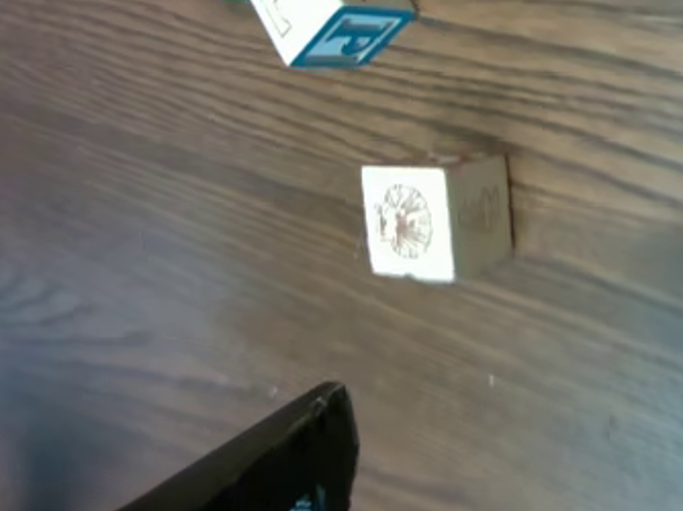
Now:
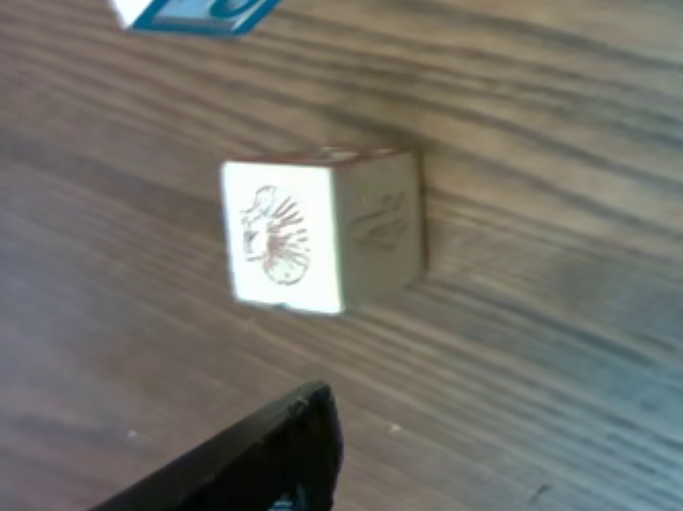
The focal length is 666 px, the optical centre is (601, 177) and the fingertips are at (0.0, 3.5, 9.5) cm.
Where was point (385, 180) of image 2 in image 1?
[483, 177]
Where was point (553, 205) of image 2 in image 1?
[612, 193]
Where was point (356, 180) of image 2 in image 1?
[463, 178]
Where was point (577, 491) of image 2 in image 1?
[638, 422]
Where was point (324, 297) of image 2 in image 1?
[441, 268]
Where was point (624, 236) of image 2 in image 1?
[669, 216]
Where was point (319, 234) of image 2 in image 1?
[438, 220]
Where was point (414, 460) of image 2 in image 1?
[508, 404]
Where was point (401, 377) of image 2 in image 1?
[494, 336]
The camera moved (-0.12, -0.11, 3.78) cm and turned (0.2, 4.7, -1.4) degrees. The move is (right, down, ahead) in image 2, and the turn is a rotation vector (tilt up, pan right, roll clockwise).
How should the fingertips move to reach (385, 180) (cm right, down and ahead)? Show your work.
Same point in image 1: (483, 177)
Lens distortion: small
Without the rotation = (483, 177) rotated by (-0.2, -4.7, 1.4) degrees = (426, 176)
Parallax in x = 426 − 385 = 41 px
Pixels from centre = 426 − 601 = -175 px
Depth = (focal length × move right − pixels from centre × move ahead) / parallax = (666 × (-0.12) − (-175) × 3.78) / 41 = (-79.92 − (-661.5)) / 41 = 581.58 / 41 = 14.2 cm
Right of the camera = (x − centre x) × depth / focal length = (385 − 601) × 14.2 / 666 = -4.6 cm
Down from the camera = (y − centre y) × depth / focal length = (180 − 177) × 14.2 / 666 = 0.1 cm
Offset = (right, down, depth) − fingertips = (-4.6, 0.1, 14.2) − (0.0, 3.5, 9.5) = (-4.6, -3.4, 4.7) cm
Would closing now pinch that exact spot? no
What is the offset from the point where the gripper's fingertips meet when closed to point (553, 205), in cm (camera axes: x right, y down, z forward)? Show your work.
Same point in image 1: (612, 193)
Lens distortion: small
Without the rotation = (612, 193) rotated by (-0.2, -4.7, 1.4) degrees = (557, 195)
Parallax in y = 195 − 205 = -10 px
Pixels from centre = 195 − 177 = 18 px
Depth = (focal length × move down − pixels from centre × move ahead) / parallax = (666 × (-0.11) − 18 × 3.78) / (-10) = (-73.26 − 68.04) / (-10) = -141.3 / (-10) = 14.1 cm
Right of the camera = (x − centre x) × depth / focal length = (553 − 601) × 14.1 / 666 = -1.0 cm
Down from the camera = (y − centre y) × depth / focal length = (205 − 177) × 14.1 / 666 = 0.6 cm
Offset = (right, down, depth) − fingertips = (-1.0, 0.6, 14.1) − (0.0, 3.5, 9.5) = (-1.0, -2.9, 4.6) cm
Would closing now pinch that exact spot? no
